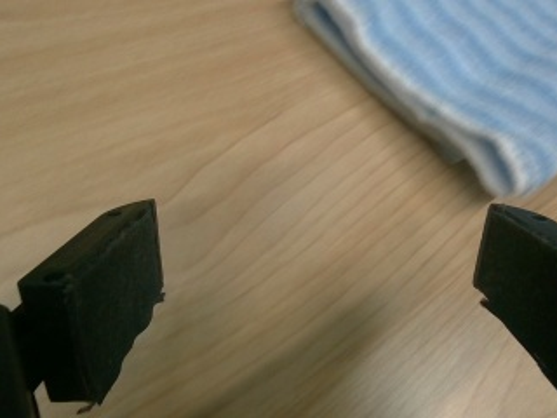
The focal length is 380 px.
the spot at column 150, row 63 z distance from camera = 0.16 m
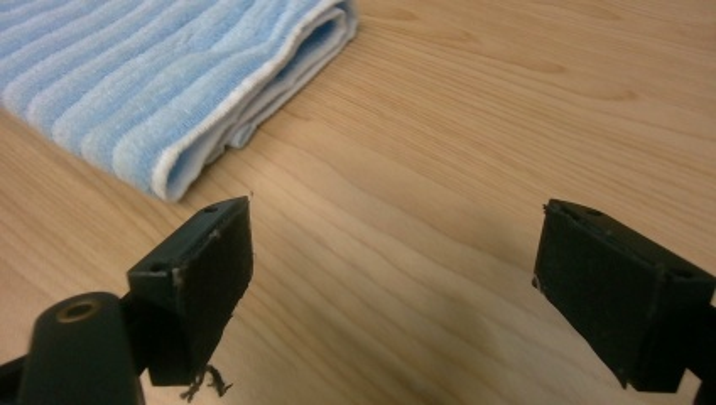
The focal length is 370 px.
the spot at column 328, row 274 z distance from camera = 0.13 m
